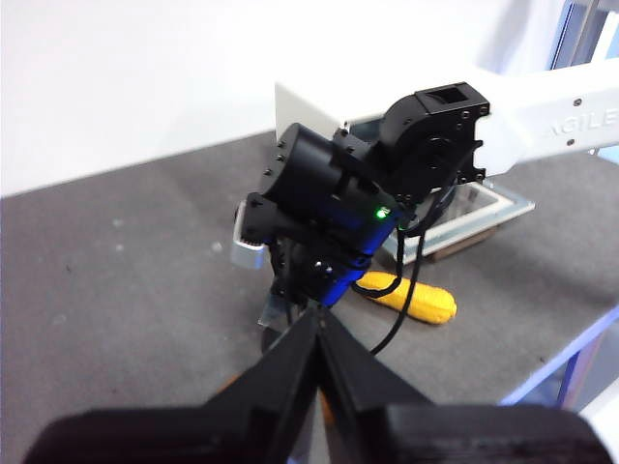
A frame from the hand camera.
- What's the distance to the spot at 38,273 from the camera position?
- 25.0 in
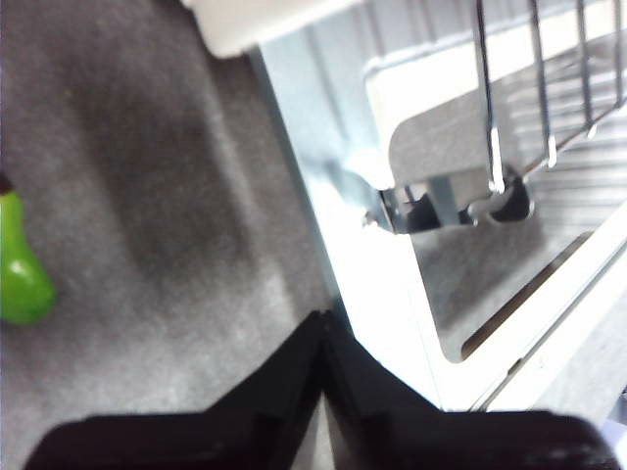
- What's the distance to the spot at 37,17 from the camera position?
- 4.3 in
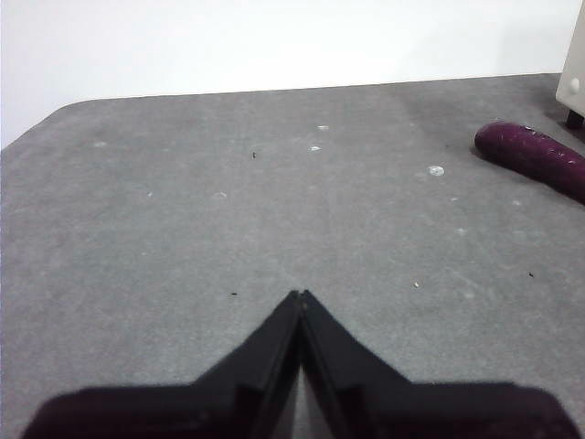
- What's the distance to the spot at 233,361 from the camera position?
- 3.4 in
